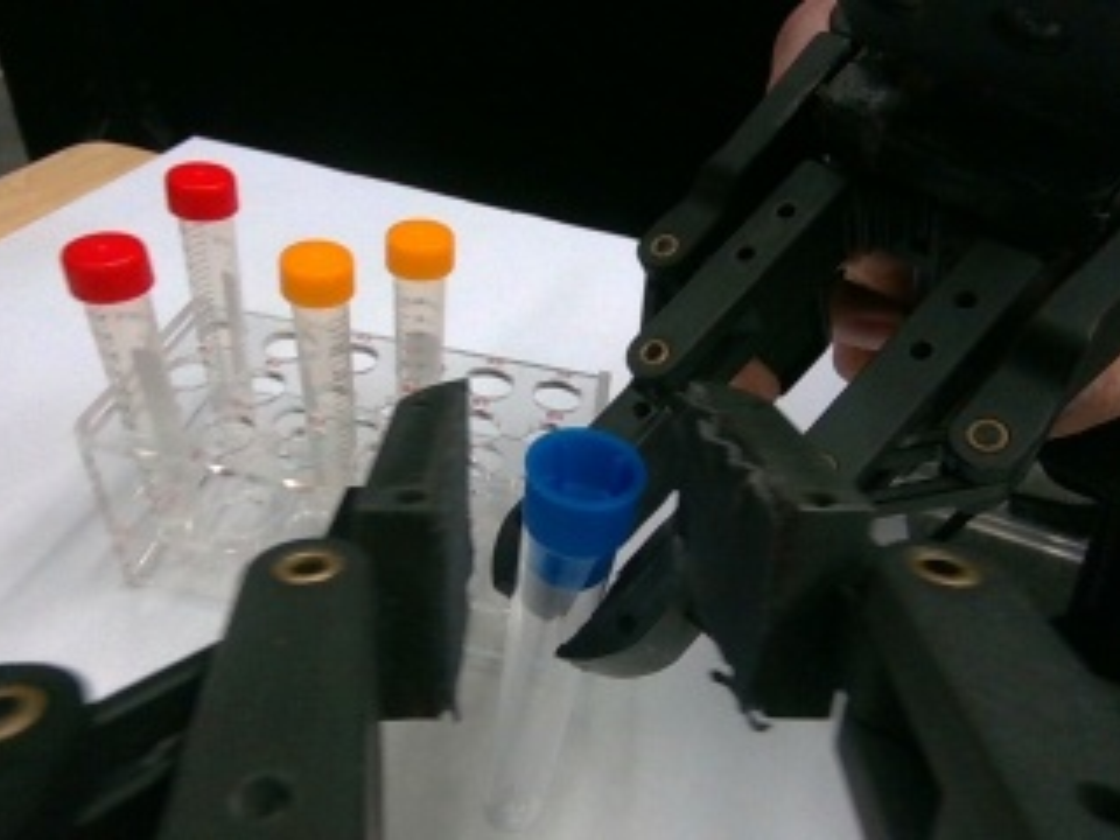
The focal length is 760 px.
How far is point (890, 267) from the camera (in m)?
0.157
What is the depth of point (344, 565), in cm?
6.9
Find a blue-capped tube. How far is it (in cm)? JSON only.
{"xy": [586, 470], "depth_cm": 10.7}
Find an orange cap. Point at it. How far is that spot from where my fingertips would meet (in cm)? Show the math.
Where the fingertips would meet: at (572, 471), depth: about 11.4 cm
Orange cap: at (421, 239), depth: about 22.9 cm
Forward = object depth - fingertip depth = 22.9 - 11.4 = 11.5 cm
Right of the fingertips: about -3.5 cm
Down from the fingertips: about -6.2 cm
Total distance = sqrt(forward^2 + right^2 + down^2) = sqrt(11.5^2 + (-3.5)^2 + (-6.2)^2) = 13.5 cm
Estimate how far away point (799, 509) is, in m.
0.068
